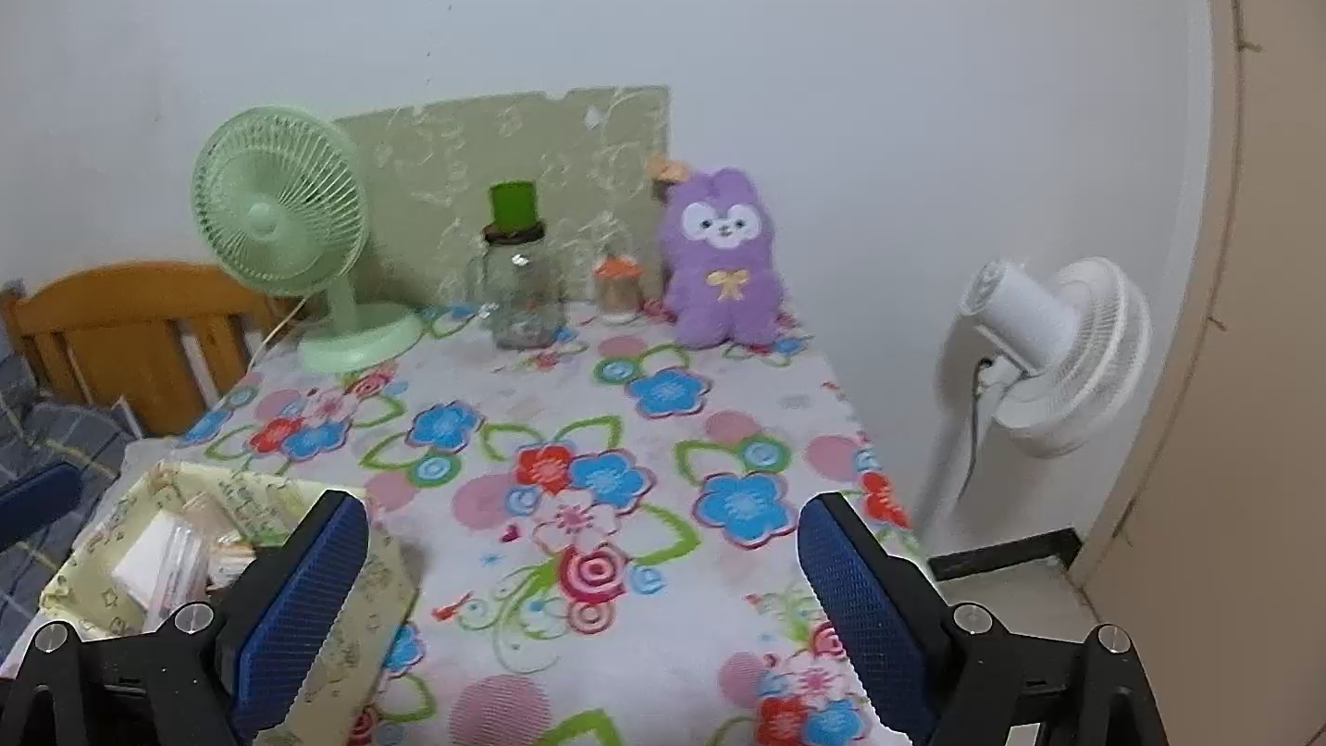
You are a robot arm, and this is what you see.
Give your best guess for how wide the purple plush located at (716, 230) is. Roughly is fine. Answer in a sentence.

That'd be about 121 mm.

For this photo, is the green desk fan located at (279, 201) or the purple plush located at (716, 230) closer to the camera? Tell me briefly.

the green desk fan

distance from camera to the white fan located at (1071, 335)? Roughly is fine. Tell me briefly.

Roughly 528 mm from the viewpoint.

